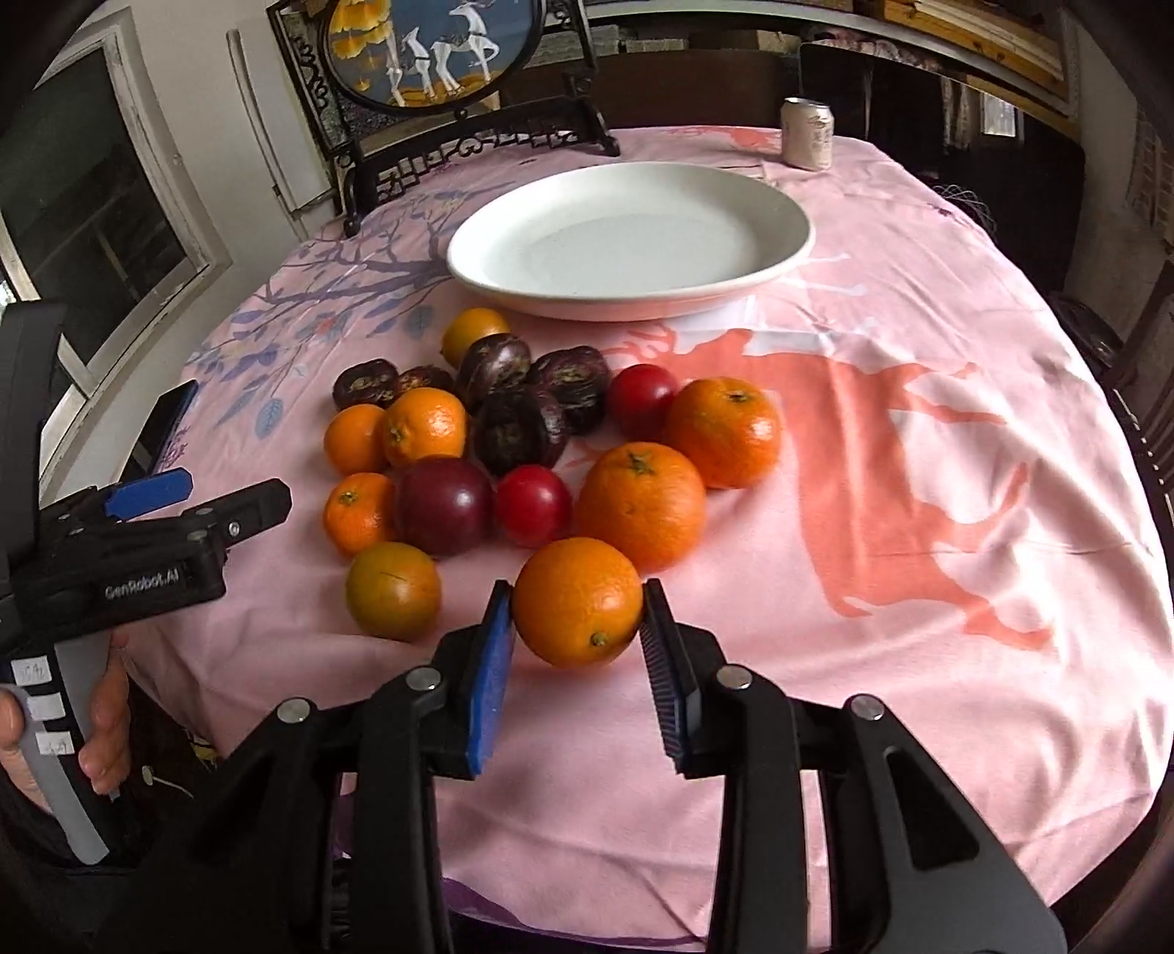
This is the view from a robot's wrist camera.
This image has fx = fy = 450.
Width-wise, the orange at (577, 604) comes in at 1.3 inches.
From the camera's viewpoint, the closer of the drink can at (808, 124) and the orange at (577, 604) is the orange.
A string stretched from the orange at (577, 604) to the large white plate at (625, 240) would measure 11.3 inches.
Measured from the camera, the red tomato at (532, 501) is 6.1 inches away.
